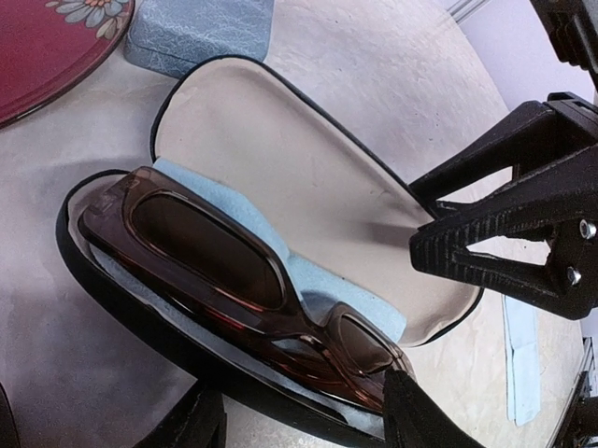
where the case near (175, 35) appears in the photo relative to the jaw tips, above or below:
above
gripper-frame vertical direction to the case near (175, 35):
up
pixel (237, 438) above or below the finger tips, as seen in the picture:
below
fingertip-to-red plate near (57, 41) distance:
7.1 inches
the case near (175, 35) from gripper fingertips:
5.8 inches
